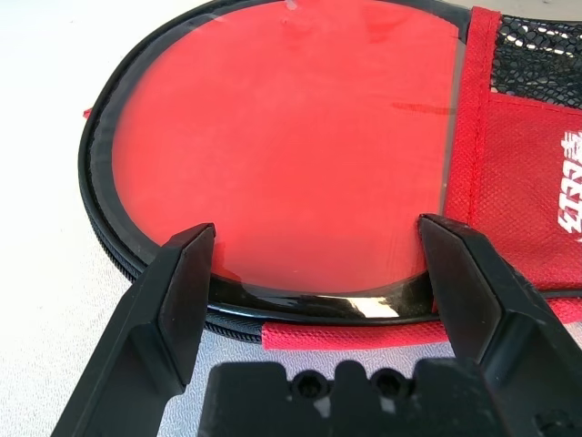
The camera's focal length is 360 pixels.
Q1. Determine whether point (53,371) is positioned at a distance of less than 6 cm from the camera.
A1. No.

Q2. I need the actual distance from point (196,278) to point (53,371), not the on-screen one. [cm] A rough figure will do.
A2. ~7 cm

Q3. Depth check: which is nearer the camera, point (196,278) or point (59,279)?
A3. point (196,278)

Q4. depth of point (239,268)
[cm] A rough figure will do.
A4. It's 13 cm away.

